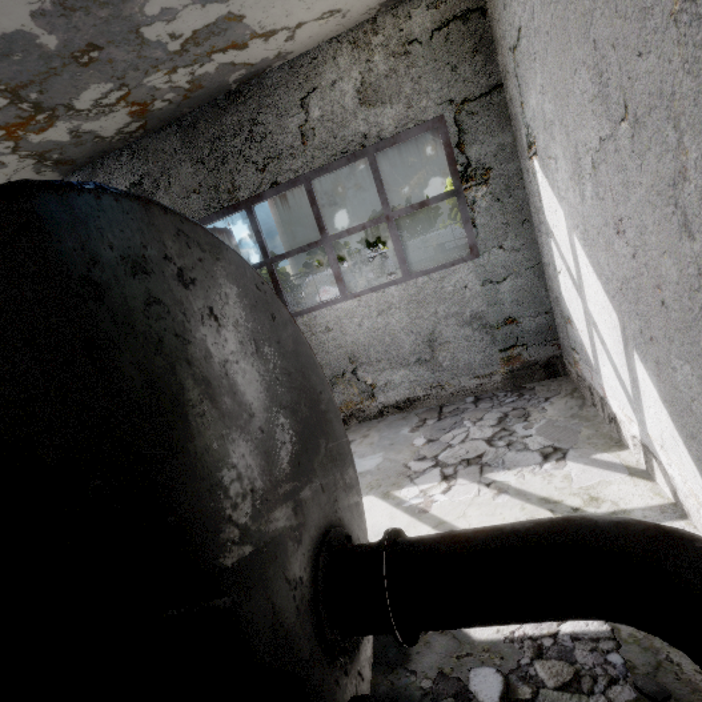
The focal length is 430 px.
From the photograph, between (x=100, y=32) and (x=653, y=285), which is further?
(x=100, y=32)

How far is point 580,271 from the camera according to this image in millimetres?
5374

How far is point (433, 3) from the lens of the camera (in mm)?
7245

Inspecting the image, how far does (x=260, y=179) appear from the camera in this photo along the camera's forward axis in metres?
8.54

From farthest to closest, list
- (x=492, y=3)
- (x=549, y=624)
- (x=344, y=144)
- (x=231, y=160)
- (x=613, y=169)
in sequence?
(x=231, y=160)
(x=344, y=144)
(x=492, y=3)
(x=613, y=169)
(x=549, y=624)

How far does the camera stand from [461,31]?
7.24 m

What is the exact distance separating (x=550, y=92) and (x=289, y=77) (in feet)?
16.4

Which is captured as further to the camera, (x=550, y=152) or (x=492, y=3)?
(x=492, y=3)

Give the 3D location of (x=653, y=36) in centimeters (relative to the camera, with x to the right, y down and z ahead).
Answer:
(176, -182, 258)

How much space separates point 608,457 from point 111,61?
28.1 feet

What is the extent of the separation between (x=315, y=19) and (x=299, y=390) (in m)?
6.66

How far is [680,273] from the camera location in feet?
9.50

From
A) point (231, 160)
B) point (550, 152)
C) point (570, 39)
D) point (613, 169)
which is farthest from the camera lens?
point (231, 160)

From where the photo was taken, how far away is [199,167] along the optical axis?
345 inches

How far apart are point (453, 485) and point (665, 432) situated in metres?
2.55

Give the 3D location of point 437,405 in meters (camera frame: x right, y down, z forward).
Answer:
(1.79, 1.16, 8.76)

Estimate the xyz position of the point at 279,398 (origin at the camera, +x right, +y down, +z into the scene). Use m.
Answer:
(-0.49, 0.34, 2.90)

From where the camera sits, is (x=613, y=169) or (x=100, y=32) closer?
(x=613, y=169)

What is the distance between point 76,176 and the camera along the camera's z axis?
9426mm

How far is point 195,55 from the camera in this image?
22.7 feet

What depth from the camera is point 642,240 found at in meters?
3.36

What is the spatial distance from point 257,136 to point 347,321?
3844 mm

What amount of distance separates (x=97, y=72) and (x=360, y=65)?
4.09 meters
